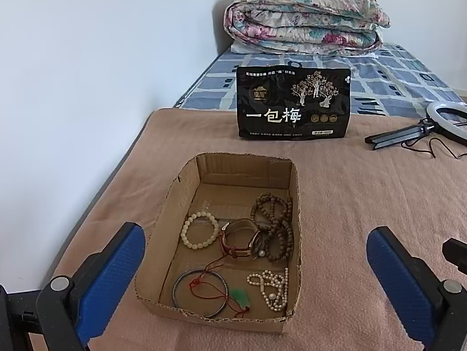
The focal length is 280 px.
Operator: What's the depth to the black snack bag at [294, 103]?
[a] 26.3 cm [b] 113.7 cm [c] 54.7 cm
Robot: [c] 54.7 cm
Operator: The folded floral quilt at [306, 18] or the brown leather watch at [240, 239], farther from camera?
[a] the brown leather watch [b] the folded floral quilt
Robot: [b] the folded floral quilt
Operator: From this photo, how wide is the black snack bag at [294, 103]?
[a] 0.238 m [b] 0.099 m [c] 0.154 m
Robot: [c] 0.154 m
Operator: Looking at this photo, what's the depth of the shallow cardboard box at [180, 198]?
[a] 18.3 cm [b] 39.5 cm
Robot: [b] 39.5 cm
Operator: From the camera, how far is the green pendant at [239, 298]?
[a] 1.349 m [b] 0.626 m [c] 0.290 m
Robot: [c] 0.290 m
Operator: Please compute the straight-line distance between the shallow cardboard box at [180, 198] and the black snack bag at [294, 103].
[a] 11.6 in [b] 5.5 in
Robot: [a] 11.6 in
